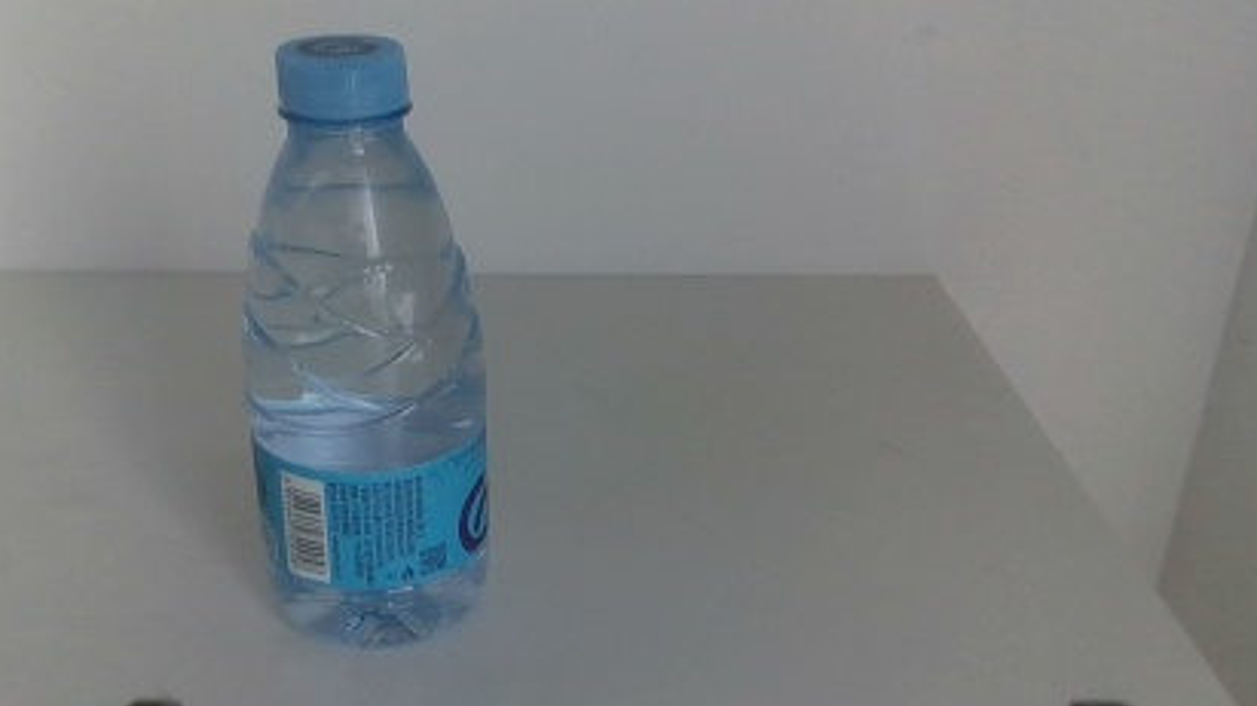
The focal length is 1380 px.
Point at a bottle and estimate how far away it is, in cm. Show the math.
Position in the image: (365, 346)
Edge pixels: (244, 344), (477, 338)
Apparent size = sqrt((477 - 244)^2 + (344 - 338)^2) = 233 px
Physical size: about 6.1 cm
Depth = focal length * physical size / apparent size = 1380 * 6.1 / 233 = 36.1 cm
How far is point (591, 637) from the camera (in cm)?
42.2
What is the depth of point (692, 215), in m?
0.66
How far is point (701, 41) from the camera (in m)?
0.62
